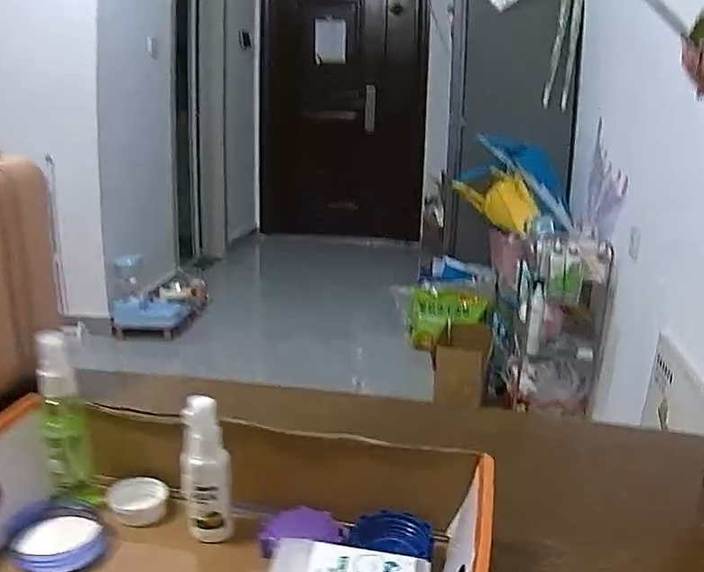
Depth-wise, which is further back, the spot at (17, 328) or the spot at (175, 169)? Reply in plain English.
The spot at (175, 169) is the farther one.
What's the z-distance of the spot at (150, 354) from the camera (m)? Reply in plain English.
Close to 2.69 metres.
Camera distance of the spot at (320, 143) (m)? Reply in plain English.
It's 4.65 metres away.
How distant is the spot at (23, 189) from the spot at (175, 169) (m)? Reply in plain English.
Roughly 3.08 metres in a straight line.
depth of the spot at (217, 464)
Report lengths in m. Reply in plain English.
Somewhere near 0.38 metres.
Say which is more distant from the camera: the spot at (23, 189) or the spot at (215, 173). Reply in plain English.
Looks like the spot at (215, 173).
So how far is the spot at (320, 143) from the spot at (150, 354) (m)? Reply in plain English.
About 2.42 metres, straight-line.
